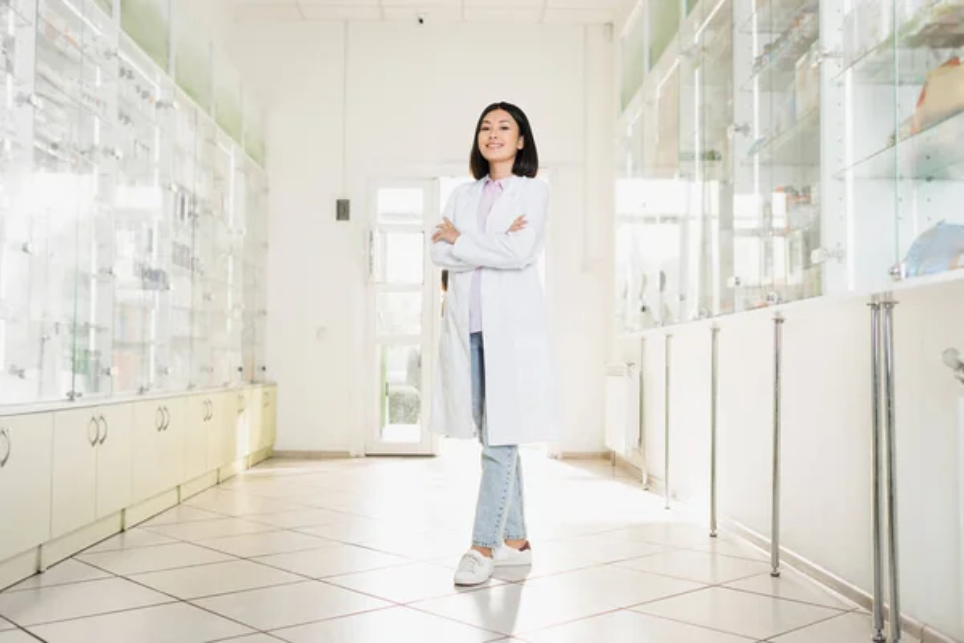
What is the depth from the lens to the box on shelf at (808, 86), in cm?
290.8
